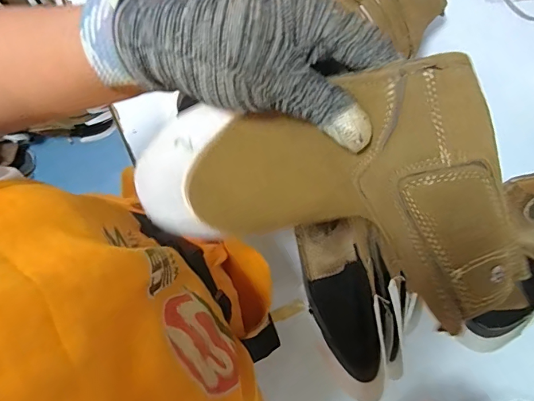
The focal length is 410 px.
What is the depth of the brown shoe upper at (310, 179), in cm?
26.4
